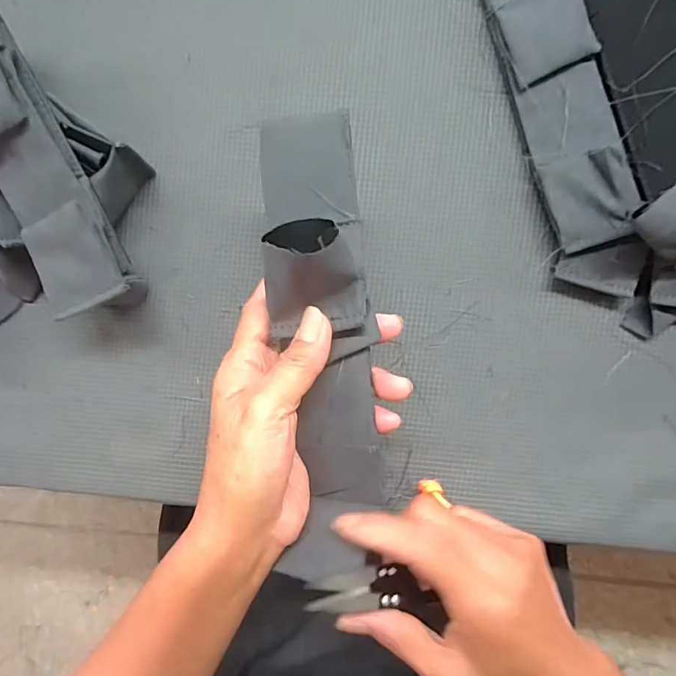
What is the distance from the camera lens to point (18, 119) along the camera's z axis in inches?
9.89

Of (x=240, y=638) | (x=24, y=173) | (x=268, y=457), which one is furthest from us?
(x=240, y=638)

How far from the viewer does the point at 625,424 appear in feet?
1.045

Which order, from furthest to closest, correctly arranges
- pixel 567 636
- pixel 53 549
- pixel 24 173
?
1. pixel 53 549
2. pixel 24 173
3. pixel 567 636

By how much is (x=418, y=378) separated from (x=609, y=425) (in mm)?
123

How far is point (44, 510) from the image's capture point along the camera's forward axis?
1140 mm

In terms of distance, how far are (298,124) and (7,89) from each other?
0.147m

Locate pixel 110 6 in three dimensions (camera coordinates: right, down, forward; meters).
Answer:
(-0.144, -0.203, 0.321)

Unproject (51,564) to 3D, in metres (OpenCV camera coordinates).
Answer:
(-0.715, 0.566, 1.105)

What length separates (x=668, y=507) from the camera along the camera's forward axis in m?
0.314

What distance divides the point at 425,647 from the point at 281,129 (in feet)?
0.823

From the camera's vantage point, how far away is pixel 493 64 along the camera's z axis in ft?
1.066

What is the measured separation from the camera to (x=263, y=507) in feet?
0.644

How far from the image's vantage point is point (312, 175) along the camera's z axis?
249 millimetres

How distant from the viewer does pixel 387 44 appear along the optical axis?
1.062 feet

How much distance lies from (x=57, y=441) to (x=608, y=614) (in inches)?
53.49

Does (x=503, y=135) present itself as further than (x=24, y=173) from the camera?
Yes

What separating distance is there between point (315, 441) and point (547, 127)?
22.5 cm

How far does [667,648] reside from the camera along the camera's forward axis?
44.16 inches

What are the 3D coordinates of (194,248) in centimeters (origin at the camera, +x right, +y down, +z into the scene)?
(-9.3, -5.4, 31.5)

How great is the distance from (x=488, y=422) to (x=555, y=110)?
18.5 centimetres

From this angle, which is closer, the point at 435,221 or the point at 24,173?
the point at 24,173

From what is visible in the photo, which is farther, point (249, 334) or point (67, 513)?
point (67, 513)
